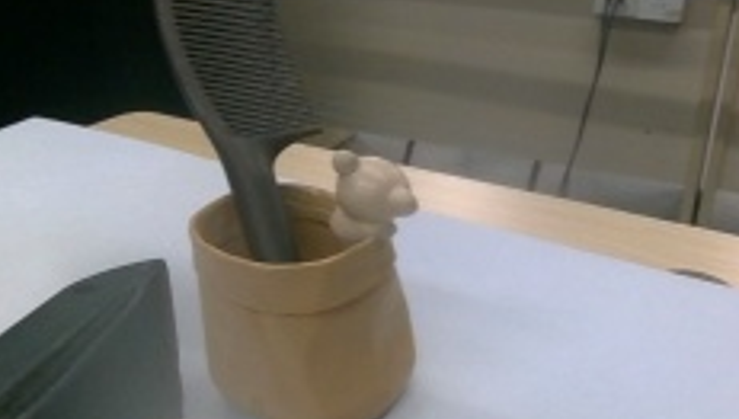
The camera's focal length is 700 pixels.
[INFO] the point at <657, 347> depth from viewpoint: 0.31 meters
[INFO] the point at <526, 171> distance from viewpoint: 2.04 meters
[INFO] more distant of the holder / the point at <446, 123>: The point at <446, 123>
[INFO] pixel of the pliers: Not in this picture
